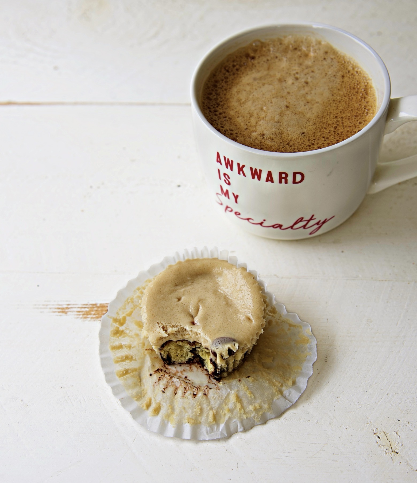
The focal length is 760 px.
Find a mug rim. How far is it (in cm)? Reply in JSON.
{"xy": [302, 152], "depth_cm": 36.9}
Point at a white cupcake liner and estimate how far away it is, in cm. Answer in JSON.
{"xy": [199, 428], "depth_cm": 37.2}
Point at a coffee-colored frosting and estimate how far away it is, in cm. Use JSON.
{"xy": [203, 305], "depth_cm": 38.0}
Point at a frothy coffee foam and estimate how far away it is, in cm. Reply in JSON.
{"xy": [288, 94], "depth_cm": 40.0}
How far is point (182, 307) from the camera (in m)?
0.38
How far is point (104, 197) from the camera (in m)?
0.47
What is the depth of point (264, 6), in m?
0.55
